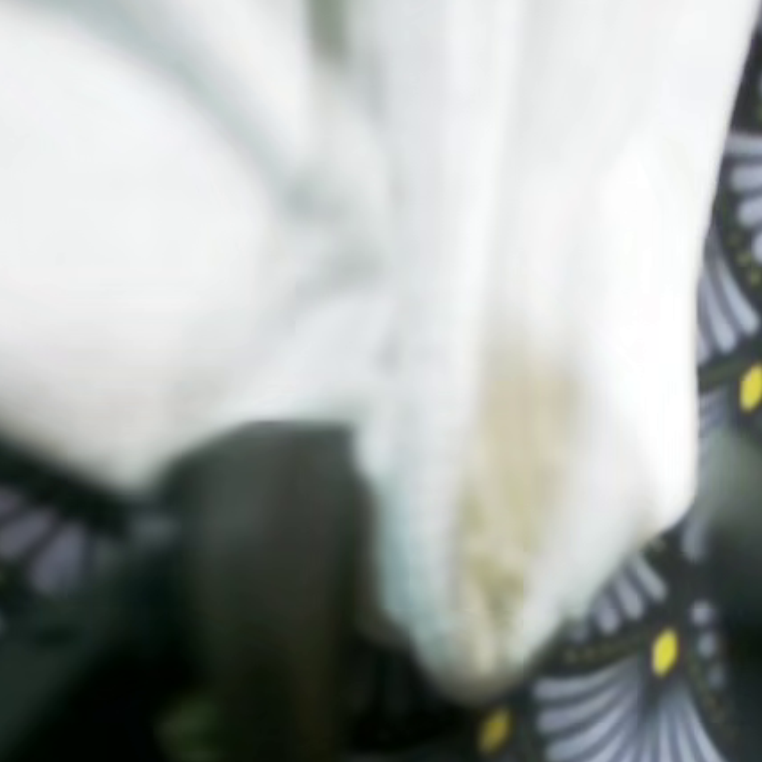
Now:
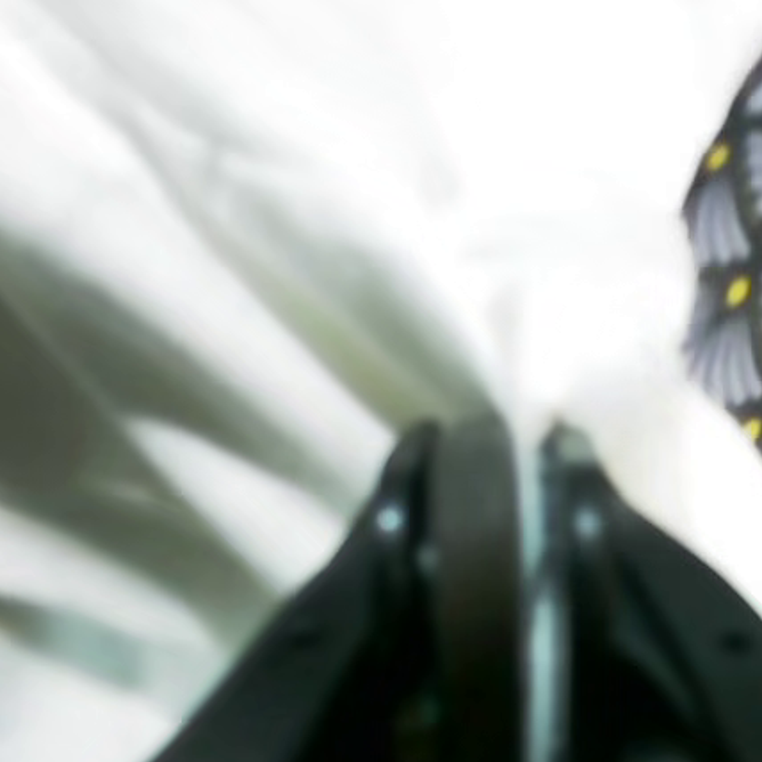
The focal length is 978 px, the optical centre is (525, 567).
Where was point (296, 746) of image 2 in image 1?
on the gripper
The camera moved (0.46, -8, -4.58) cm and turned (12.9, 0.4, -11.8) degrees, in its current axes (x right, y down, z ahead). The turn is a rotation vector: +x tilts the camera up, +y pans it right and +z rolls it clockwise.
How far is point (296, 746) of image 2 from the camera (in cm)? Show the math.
In image 1: it moves with the camera, so can't triangulate
Depth ≈ 7.2 cm
